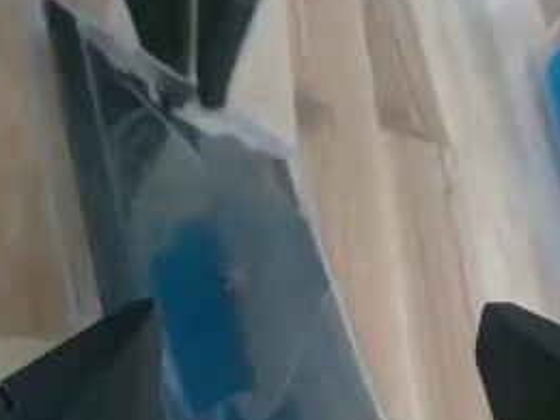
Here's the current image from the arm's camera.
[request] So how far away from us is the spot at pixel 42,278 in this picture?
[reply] The spot at pixel 42,278 appears at a camera distance of 23 cm.
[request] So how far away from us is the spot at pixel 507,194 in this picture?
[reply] The spot at pixel 507,194 appears at a camera distance of 34 cm.
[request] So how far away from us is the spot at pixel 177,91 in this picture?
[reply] The spot at pixel 177,91 appears at a camera distance of 24 cm.
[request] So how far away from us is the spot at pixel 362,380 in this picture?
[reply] The spot at pixel 362,380 appears at a camera distance of 26 cm.
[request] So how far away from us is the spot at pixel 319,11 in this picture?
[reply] The spot at pixel 319,11 appears at a camera distance of 35 cm.
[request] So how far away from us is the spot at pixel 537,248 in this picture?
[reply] The spot at pixel 537,248 appears at a camera distance of 34 cm.
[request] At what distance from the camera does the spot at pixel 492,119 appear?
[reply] The spot at pixel 492,119 appears at a camera distance of 37 cm.
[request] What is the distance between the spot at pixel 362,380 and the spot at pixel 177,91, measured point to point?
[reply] The distance of the spot at pixel 362,380 from the spot at pixel 177,91 is about 13 cm.
